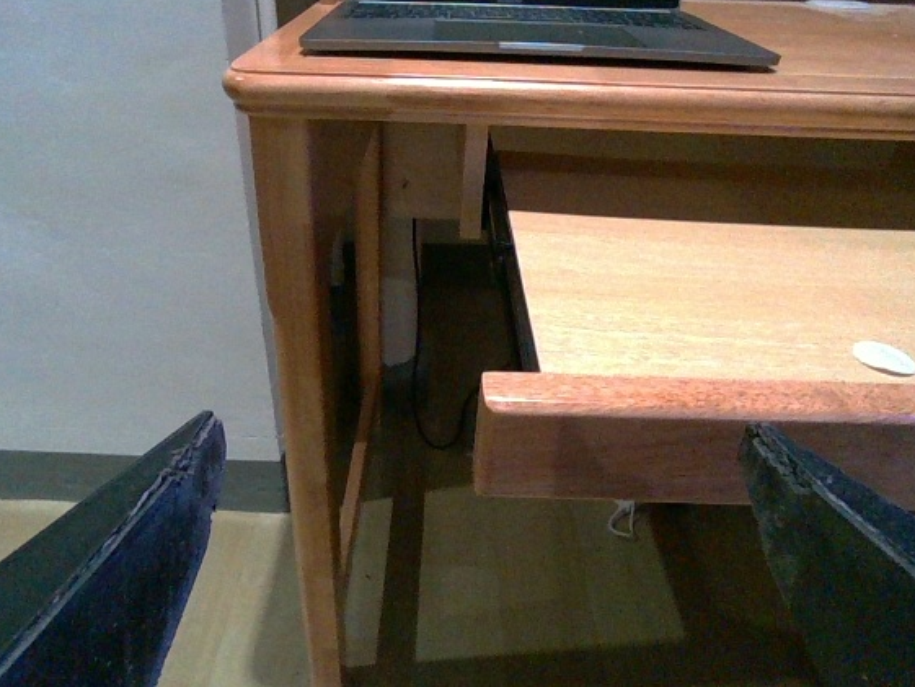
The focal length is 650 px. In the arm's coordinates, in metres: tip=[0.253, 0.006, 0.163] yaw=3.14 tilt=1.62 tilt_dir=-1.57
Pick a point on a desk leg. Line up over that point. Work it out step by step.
Desk leg: pixel (296, 395)
Going straight down, the gripper lands: below the image
Error right in the image ≈ -0.100 m
Error up in the image ≈ 0.335 m
Image right, in the arm's axes = (cos(yaw), sin(yaw)) = (cos(3.14), sin(3.14)) = (-1.000, 0.002)
Image up, in the arm's axes = (-sin(yaw), cos(yaw)) = (-0.002, -1.000)
Move = error right × image right + error up × image up = -0.100 × (-1.000, 0.002) + 0.335 × (-0.002, -1.000) = (0.099, -0.335) m
New position = tip + move = (0.253, 0.006) + (0.099, -0.335) = (0.352, -0.329) m
Distance to move = √(0.099² + (-0.335)²) = 0.349 m
Lined up before moving (within 0.02 m)? 0.349 ≥ 0.02, so no
